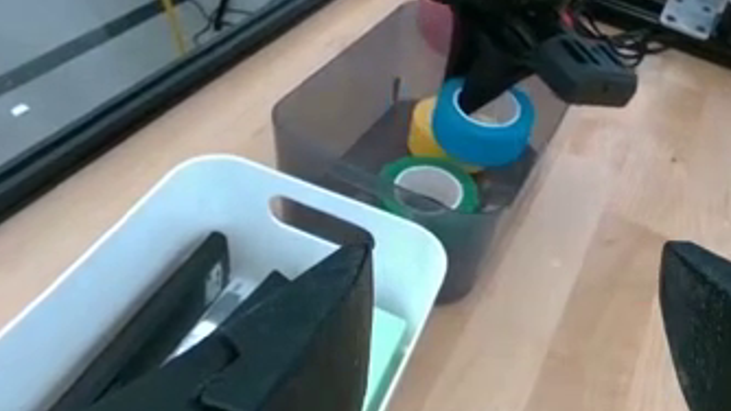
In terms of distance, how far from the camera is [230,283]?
380 millimetres

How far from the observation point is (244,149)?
1.593 ft

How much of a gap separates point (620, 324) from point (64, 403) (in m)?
0.29

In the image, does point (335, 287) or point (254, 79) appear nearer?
point (335, 287)

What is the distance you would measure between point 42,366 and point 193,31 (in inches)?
77.96

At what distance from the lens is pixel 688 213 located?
0.49 metres

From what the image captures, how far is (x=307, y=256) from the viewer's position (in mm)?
368

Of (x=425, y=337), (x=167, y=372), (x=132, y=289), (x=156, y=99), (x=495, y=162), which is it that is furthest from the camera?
(x=156, y=99)

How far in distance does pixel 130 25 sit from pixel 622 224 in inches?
77.59

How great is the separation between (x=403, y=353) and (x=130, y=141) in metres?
0.25

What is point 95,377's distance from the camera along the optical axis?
1.025 feet

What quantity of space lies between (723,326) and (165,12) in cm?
231.8

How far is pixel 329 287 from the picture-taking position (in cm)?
9.1

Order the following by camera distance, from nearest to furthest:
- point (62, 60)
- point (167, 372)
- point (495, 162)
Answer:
point (167, 372) < point (495, 162) < point (62, 60)

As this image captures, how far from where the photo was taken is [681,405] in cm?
37.2

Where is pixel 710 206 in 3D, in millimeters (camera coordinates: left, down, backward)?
(-251, 2, -494)

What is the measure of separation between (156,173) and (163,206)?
12.1cm

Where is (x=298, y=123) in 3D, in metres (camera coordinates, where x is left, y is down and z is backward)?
(0.038, -0.048, -0.418)

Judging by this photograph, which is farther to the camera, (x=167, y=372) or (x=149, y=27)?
(x=149, y=27)

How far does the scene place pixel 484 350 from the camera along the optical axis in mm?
387

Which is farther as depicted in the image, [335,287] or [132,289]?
[132,289]

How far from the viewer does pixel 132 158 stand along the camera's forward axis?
0.47 metres

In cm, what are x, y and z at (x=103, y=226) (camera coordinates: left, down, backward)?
(14.7, 1.1, -42.5)
